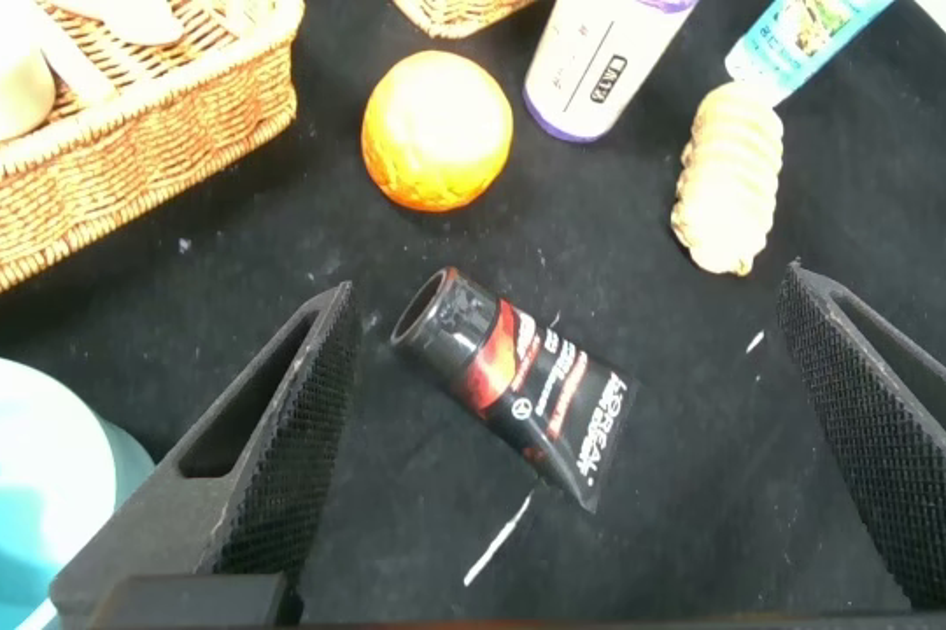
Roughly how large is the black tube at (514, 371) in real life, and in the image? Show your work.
True size ≈ 12.7 cm
Endpoints: (417, 296), (614, 448)
Size in the image = √((614 − 417)² + (448 − 296)²) = 249 px
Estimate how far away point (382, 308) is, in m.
0.280
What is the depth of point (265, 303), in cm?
26.1
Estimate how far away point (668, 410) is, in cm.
31.8
